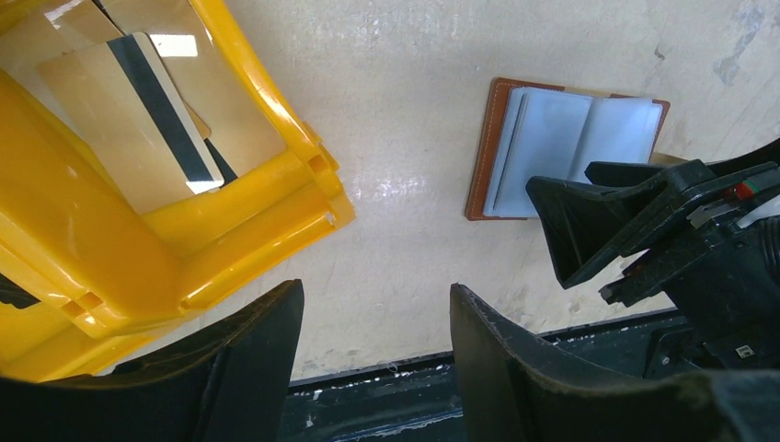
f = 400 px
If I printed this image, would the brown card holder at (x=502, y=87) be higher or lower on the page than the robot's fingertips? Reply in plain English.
The brown card holder at (x=502, y=87) is higher in the image.
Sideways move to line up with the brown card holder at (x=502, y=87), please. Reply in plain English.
8.1 centimetres right to line up with the brown card holder.
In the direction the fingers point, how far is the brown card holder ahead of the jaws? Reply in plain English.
16.7 centimetres from the fingertips.
